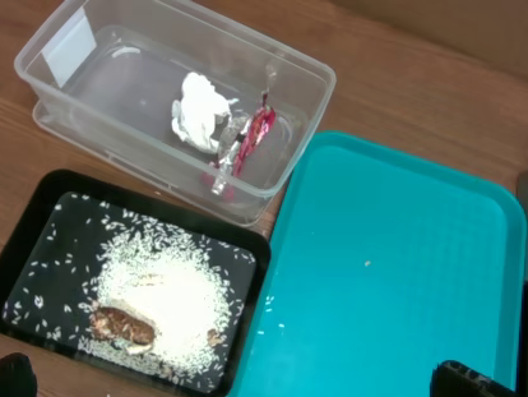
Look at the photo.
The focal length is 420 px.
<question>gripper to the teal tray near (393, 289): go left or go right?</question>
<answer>right</answer>
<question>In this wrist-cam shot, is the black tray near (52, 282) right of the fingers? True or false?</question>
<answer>False.</answer>
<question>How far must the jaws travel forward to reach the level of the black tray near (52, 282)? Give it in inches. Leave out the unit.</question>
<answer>12.1</answer>
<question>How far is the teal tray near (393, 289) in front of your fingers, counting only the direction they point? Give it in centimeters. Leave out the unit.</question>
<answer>33.8</answer>
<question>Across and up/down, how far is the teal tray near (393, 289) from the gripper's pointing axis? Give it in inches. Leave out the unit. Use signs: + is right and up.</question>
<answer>[7.4, -8.0]</answer>
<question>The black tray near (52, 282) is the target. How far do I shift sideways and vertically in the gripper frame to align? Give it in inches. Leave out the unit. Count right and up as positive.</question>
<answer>[-7.8, -6.9]</answer>
